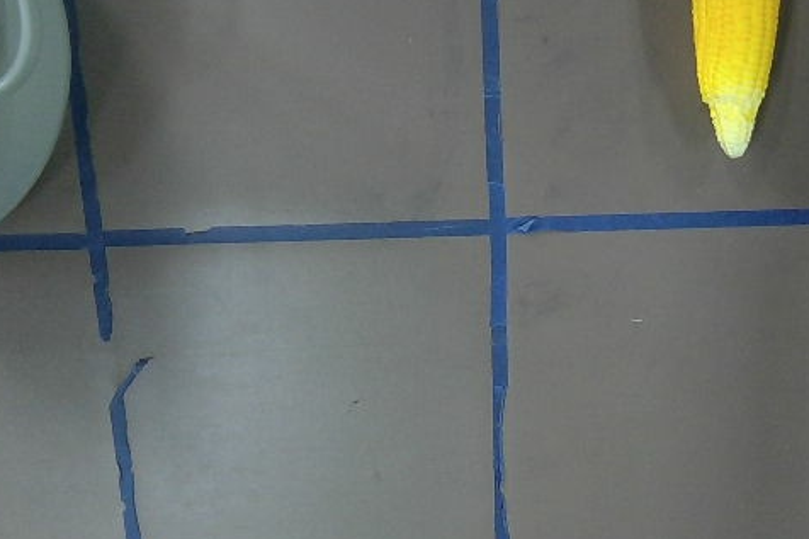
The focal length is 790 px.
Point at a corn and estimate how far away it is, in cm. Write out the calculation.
Pixel: (736, 12)
Edge pixels: (692, 34), (777, 34)
Span in pixels = 777 - 692 = 85 px
Actual span ≈ 4.5 cm
Distance from the camera = focal length · actual span / span in pixels = 790 · 4.5 / 85 = 41.8 cm
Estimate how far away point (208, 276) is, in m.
0.486
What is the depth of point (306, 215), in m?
0.479
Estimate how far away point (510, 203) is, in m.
0.480
